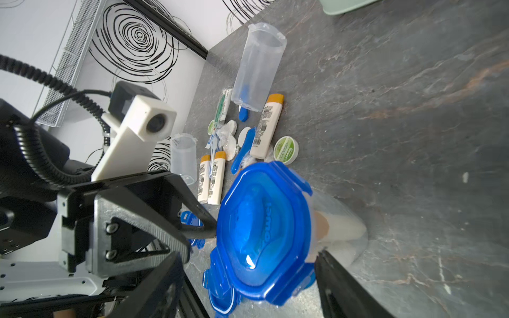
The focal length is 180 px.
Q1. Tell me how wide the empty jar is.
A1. 0.078 m

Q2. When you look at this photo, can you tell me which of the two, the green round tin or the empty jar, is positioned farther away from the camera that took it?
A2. The empty jar

